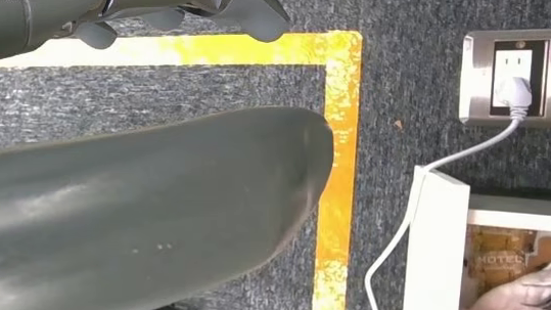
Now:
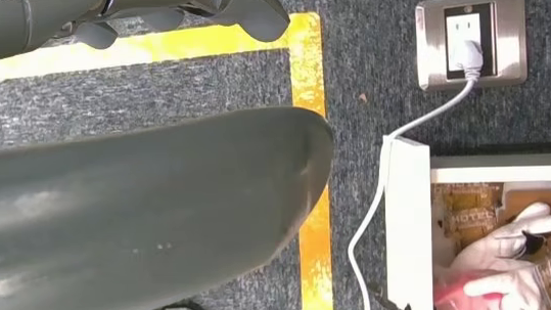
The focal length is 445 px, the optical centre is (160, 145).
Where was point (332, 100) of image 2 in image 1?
[365, 124]
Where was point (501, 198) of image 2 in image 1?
[533, 244]
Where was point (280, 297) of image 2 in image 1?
out of view
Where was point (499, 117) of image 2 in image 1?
[540, 159]
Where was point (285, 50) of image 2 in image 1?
[322, 67]
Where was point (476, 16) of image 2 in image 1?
[528, 53]
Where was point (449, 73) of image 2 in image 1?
[492, 108]
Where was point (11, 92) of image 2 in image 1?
[34, 80]
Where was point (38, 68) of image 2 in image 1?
[63, 59]
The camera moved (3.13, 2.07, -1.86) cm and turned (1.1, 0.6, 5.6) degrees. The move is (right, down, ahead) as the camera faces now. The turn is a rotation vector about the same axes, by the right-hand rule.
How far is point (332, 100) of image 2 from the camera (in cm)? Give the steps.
Match in image 1: (365, 124)
Lens distortion: small
Corrected for the turn = (365, 124) rotated by (-1.1, -0.6, -5.6) degrees = (357, 113)
Disparity in x = 357 - 332 = 25 px
Pixels from centre = 357 - 160 = 197 px
Depth = (focal length * move right - pixels from centre * move ahead) / disparity = (445 * 3.13 - 197 * (-1.86)) / 25 = (1392.85 - (-366.42)) / 25 = 1759.27 / 25 = 70.4 cm
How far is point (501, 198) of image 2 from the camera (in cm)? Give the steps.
Match in image 1: (533, 244)
Lens distortion: too large to triangulate
Estimated depth ≈ 62.0 cm
